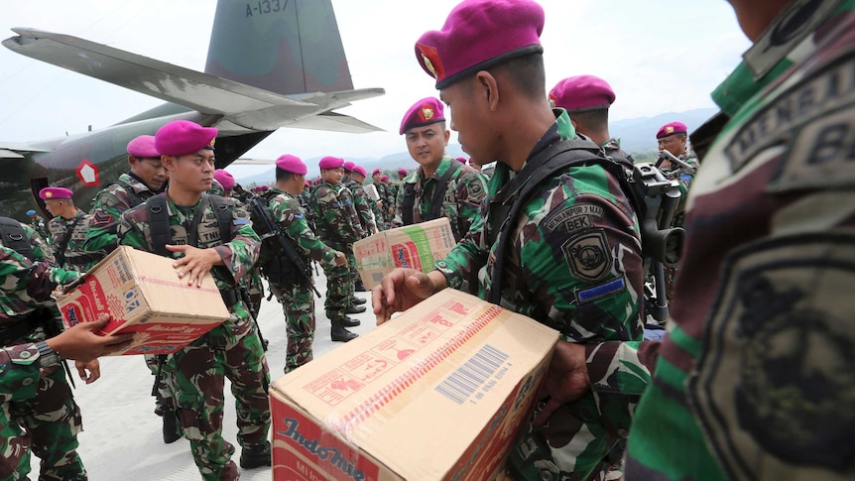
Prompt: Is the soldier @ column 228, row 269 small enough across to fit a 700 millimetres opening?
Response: yes

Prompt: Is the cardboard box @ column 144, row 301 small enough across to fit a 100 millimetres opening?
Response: no

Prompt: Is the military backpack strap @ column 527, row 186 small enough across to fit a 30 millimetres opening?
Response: no

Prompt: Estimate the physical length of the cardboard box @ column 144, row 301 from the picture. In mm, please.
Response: 483 millimetres

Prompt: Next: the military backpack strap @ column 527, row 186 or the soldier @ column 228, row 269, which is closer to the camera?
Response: the military backpack strap

